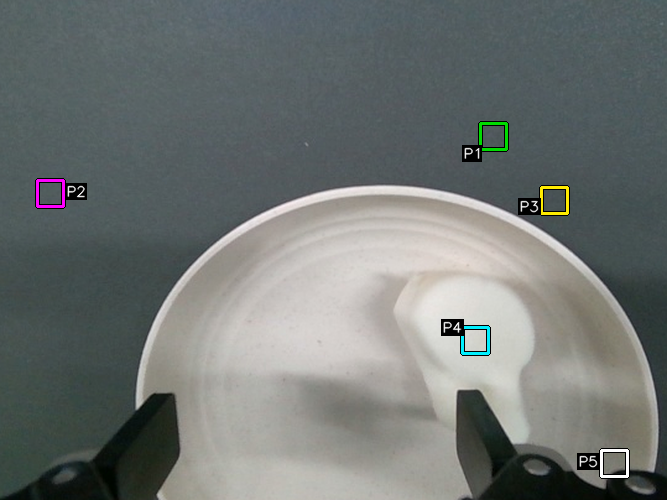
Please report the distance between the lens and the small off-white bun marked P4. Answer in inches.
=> about 7.5 in
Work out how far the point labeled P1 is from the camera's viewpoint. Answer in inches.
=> about 7.0 in
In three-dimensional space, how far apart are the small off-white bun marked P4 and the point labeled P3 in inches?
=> about 2.5 in
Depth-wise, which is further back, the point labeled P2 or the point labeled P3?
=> the point labeled P2
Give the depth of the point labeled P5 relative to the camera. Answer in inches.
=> about 7.4 in
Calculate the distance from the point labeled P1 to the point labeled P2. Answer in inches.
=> about 7.3 in
